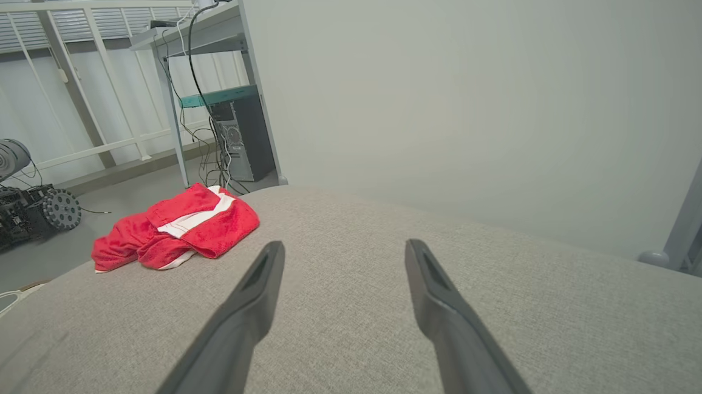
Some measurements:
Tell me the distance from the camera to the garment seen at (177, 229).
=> 35.4 cm.
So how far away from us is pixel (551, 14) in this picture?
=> 46.8 cm.
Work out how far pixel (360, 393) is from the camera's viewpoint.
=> 17.3 cm.
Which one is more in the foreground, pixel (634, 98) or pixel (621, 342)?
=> Pixel (621, 342).
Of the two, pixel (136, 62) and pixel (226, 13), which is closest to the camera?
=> Pixel (226, 13).
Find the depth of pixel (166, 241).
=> 34.5 cm.
